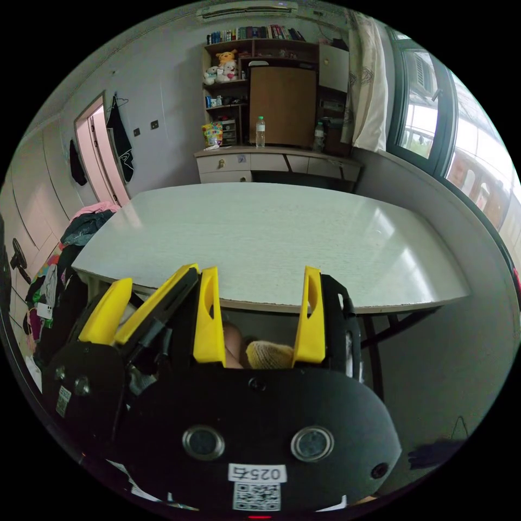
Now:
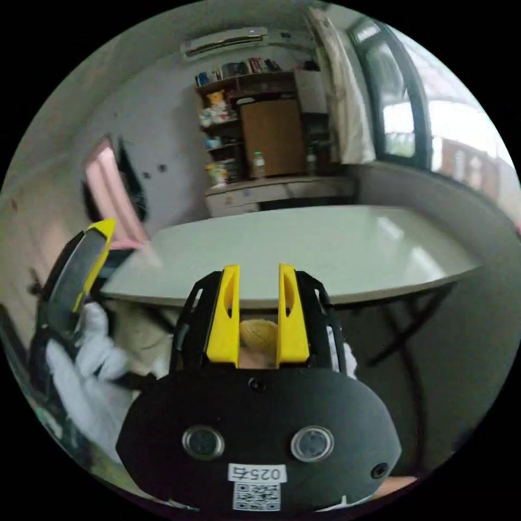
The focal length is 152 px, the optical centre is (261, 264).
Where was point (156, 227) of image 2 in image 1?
[140, 187]
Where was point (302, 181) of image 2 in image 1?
[304, 155]
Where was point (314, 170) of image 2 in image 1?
[320, 147]
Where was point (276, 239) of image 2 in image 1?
[276, 219]
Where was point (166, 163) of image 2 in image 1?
[159, 120]
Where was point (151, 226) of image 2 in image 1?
[135, 185]
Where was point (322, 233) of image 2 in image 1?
[328, 220]
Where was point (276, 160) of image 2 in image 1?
[280, 128]
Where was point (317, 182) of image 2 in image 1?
[320, 160]
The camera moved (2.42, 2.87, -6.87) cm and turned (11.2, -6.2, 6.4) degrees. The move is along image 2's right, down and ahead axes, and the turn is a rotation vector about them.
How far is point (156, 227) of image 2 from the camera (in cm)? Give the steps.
In image 1: (140, 187)
Lens distortion: too large to triangulate
Estimated depth ≈ 208.3 cm
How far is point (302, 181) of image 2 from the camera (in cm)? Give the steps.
In image 1: (304, 155)
Lens distortion: too large to triangulate
Estimated depth ≈ 120.5 cm
